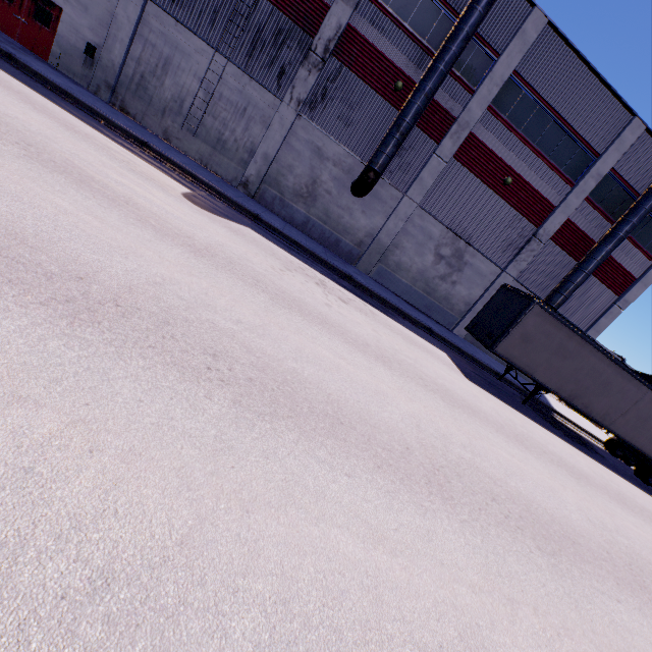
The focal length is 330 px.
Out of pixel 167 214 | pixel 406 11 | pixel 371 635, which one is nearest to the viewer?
pixel 371 635

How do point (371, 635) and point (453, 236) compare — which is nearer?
point (371, 635)

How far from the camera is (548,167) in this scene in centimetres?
1844

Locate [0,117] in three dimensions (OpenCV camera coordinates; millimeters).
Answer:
(-6638, -4249, 6648)

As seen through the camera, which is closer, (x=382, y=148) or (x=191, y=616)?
(x=191, y=616)

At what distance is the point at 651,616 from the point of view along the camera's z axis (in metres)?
5.16

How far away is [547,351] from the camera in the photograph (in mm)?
14266

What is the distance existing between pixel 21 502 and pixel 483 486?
598 cm

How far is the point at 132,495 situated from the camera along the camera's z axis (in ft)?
7.26

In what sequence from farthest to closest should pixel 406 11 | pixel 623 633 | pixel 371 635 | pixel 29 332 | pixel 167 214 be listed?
pixel 406 11
pixel 167 214
pixel 623 633
pixel 29 332
pixel 371 635

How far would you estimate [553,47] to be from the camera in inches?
643

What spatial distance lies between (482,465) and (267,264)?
7164 mm

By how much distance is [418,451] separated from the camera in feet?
17.0

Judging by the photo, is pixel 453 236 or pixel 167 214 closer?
pixel 167 214

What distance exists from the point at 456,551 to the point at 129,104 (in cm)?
2177

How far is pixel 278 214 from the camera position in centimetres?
1866

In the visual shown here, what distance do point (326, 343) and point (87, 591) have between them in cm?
535

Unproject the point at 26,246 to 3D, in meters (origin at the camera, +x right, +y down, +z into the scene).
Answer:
(-3.44, -0.92, 3.75)

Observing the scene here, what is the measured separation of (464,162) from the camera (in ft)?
59.4

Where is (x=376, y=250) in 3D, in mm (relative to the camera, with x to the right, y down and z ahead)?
(3014, -4536, 19484)

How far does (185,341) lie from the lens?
4.01 metres

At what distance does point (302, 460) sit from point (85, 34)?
72.3 ft

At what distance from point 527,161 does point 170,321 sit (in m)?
21.4
